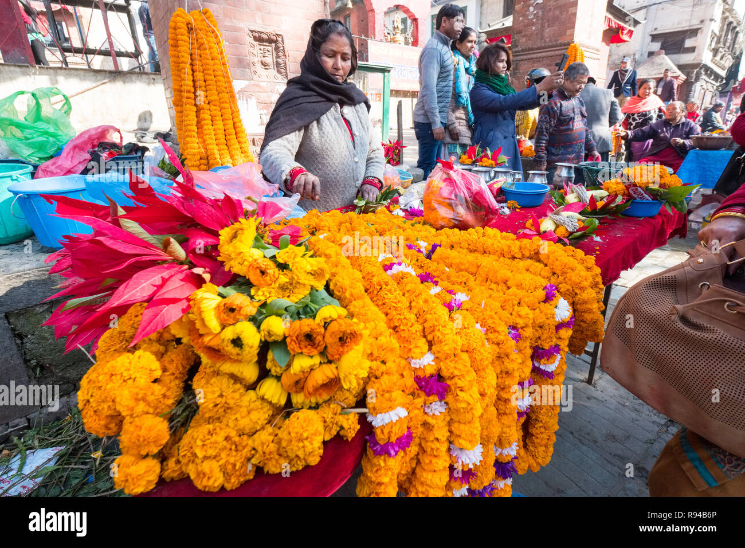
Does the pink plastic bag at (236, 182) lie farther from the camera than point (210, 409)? yep
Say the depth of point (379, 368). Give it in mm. 1406 millimetres
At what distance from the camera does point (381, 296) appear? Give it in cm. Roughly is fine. 161 centimetres
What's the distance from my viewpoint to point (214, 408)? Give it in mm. 1273 millimetres
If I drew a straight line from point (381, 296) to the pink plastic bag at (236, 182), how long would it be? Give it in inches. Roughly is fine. 33 inches
